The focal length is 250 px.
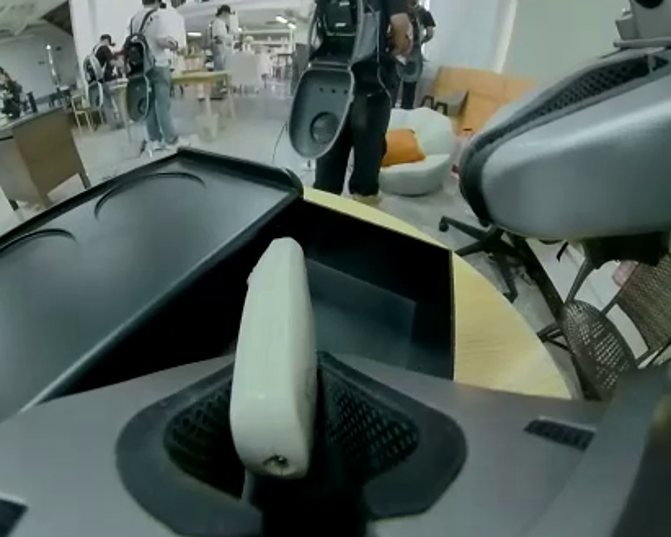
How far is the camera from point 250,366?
8.1 centimetres

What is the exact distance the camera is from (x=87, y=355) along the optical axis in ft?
0.226

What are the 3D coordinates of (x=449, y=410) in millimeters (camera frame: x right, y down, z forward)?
(35, 42, 69)

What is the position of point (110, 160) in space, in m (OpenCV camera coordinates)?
(-2.458, -1.161, 1.864)

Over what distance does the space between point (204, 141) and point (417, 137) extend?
231.7 centimetres

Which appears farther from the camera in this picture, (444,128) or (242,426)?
(444,128)

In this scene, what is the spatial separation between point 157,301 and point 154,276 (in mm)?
16

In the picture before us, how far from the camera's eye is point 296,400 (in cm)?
8.1

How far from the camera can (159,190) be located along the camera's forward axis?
148 mm

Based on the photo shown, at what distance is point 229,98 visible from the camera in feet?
8.972

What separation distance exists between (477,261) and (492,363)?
4.959 feet

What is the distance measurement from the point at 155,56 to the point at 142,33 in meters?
0.286

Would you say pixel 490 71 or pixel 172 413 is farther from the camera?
pixel 490 71

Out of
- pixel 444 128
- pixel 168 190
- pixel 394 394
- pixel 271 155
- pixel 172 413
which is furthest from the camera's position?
pixel 271 155

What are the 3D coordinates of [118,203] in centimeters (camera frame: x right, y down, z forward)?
(-15.1, -4.3, 12.8)

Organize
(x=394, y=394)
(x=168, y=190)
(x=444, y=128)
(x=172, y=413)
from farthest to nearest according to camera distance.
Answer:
(x=444, y=128), (x=168, y=190), (x=394, y=394), (x=172, y=413)

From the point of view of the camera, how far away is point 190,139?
2.341 meters

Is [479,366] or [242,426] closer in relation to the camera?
[242,426]

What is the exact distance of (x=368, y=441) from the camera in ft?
0.274

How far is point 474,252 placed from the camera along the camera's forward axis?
1.487m

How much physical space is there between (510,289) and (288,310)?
1.559 metres

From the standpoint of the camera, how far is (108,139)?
7.400ft

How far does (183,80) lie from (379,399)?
3.253 meters
